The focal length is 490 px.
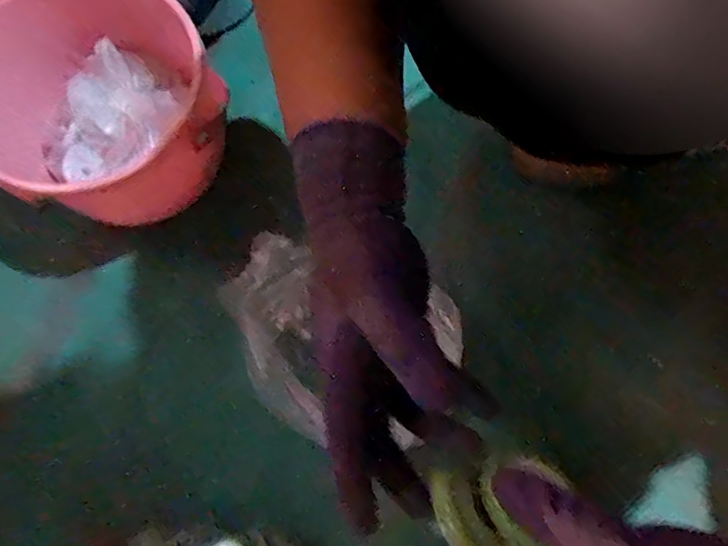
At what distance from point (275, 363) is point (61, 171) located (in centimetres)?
33.3

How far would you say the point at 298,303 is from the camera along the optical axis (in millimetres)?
485

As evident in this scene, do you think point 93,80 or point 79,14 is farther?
point 79,14

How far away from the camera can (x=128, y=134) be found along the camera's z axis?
0.515m

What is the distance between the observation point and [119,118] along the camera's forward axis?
0.511m

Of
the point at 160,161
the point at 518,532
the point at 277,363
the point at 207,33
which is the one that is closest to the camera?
the point at 518,532

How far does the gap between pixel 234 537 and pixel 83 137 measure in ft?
1.382

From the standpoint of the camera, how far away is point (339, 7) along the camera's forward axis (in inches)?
15.38

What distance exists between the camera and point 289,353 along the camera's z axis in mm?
489

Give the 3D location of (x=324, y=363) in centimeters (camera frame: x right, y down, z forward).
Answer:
(-4.1, 9.3, 50.1)

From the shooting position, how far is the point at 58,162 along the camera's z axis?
54.3cm

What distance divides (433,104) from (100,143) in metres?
0.359

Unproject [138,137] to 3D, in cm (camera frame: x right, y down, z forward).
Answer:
(-23.6, -14.0, 51.1)

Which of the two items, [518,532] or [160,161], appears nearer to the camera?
[518,532]

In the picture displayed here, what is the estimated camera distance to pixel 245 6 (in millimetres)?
617

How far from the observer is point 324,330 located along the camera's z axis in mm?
495

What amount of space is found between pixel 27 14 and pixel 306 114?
359 mm

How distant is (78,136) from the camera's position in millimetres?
514

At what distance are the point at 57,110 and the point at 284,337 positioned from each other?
40.7 centimetres

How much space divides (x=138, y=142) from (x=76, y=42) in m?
0.275

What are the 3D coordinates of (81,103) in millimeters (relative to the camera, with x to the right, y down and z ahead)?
(-288, -173, 501)

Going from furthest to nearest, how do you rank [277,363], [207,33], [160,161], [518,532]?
[207,33] → [277,363] → [160,161] → [518,532]
